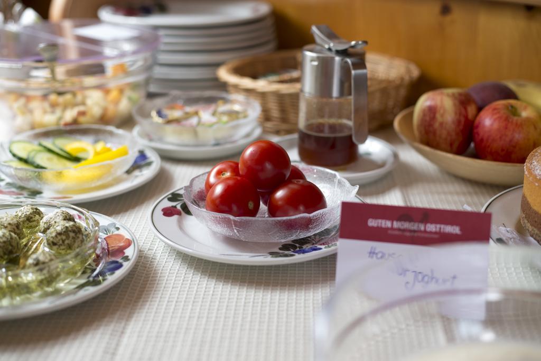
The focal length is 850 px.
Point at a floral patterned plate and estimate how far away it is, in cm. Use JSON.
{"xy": [227, 248], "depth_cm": 85.3}
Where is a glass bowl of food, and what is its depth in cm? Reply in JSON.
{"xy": [274, 224], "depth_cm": 83.8}
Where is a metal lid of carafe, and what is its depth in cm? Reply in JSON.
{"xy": [329, 64], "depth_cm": 100.5}
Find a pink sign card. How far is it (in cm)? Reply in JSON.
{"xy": [412, 248], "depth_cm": 75.9}
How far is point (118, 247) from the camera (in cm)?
84.9
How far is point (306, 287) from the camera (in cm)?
82.3
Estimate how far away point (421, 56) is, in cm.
131.7
